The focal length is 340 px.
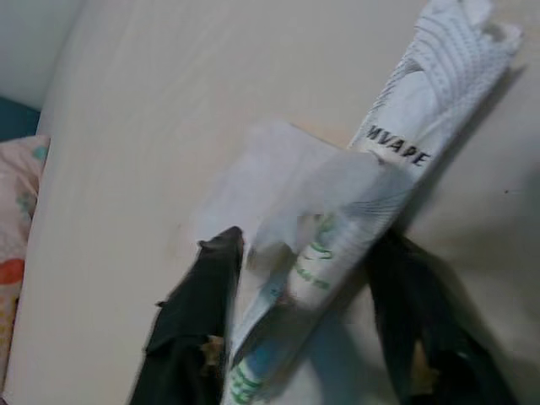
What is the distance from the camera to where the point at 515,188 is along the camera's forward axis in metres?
0.07

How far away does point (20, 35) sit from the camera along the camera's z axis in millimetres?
933

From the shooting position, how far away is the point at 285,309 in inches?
4.09

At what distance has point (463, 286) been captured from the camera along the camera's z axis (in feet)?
0.26

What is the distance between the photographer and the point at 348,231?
88mm

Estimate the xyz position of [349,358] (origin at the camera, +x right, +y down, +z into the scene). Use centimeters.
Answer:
(2.2, 4.4, 9.4)

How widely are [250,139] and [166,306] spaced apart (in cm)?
8.6

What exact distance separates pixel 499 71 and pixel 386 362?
0.07m

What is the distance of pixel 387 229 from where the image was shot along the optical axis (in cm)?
8.7

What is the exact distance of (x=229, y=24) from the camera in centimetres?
18.8

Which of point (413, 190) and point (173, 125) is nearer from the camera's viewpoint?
point (413, 190)

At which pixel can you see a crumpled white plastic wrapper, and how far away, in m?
[396, 152], 0.084 m

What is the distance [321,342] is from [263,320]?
2.0cm

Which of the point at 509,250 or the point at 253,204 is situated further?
the point at 253,204

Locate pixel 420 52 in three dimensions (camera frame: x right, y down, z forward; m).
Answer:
(0.037, -0.036, 0.083)

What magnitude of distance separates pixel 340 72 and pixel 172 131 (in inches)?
5.20

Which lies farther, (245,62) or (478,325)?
(245,62)

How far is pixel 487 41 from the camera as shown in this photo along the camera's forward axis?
0.07 metres
